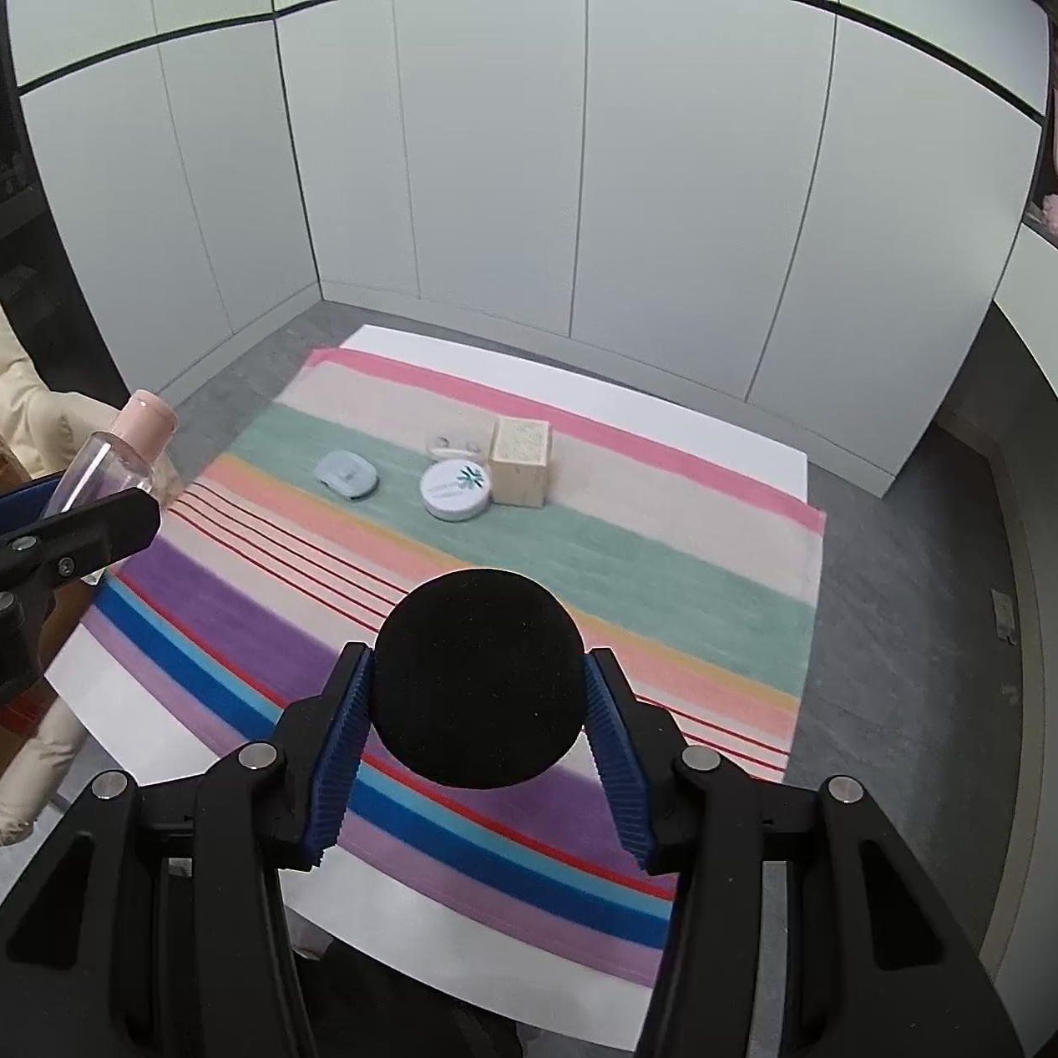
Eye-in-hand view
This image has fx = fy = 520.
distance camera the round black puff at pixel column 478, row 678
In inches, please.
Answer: Measured from the camera, the round black puff at pixel column 478, row 678 is 4.3 inches away.
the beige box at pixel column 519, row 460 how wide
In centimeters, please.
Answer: Measured across, the beige box at pixel column 519, row 460 comes to 4.7 centimeters.
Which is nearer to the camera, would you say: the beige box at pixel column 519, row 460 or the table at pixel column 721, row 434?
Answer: Checking the beige box at pixel column 519, row 460 against the table at pixel column 721, row 434, the one with less depth is the beige box.
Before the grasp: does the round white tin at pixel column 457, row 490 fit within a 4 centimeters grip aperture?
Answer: No.
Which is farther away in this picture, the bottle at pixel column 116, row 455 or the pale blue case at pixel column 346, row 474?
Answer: Depth comparison of the bottle at pixel column 116, row 455 and the pale blue case at pixel column 346, row 474: the farther is the pale blue case.
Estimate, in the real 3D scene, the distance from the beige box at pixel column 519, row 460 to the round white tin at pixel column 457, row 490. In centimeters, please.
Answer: A straight line from the beige box at pixel column 519, row 460 to the round white tin at pixel column 457, row 490 would be 5.9 centimeters long.
